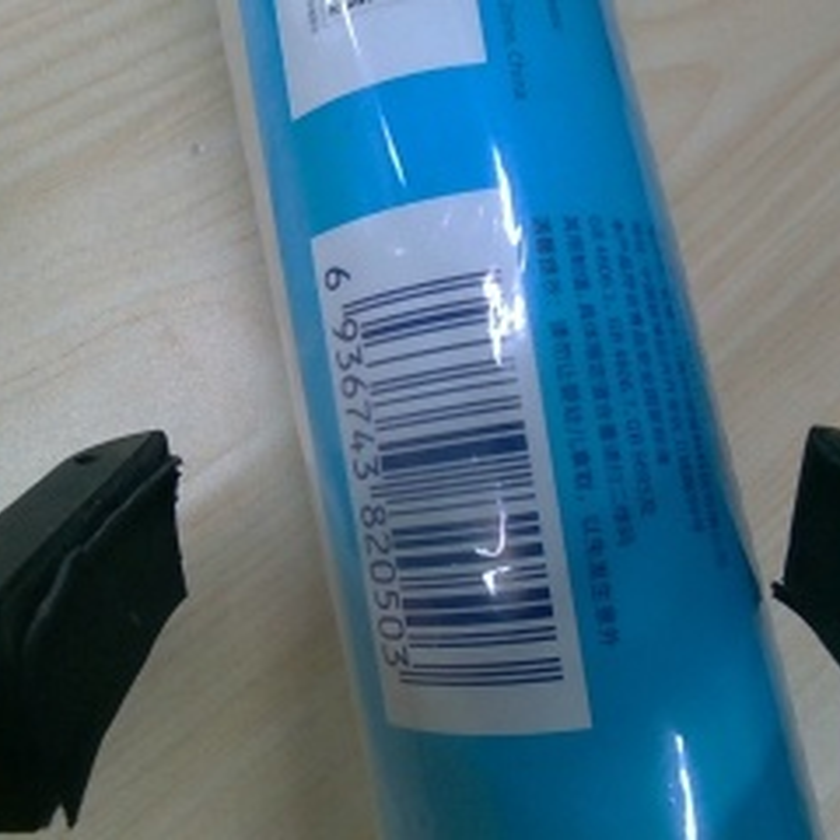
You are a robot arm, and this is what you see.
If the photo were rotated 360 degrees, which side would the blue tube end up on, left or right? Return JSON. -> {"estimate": "right"}
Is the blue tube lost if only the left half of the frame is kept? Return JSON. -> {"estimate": "yes"}
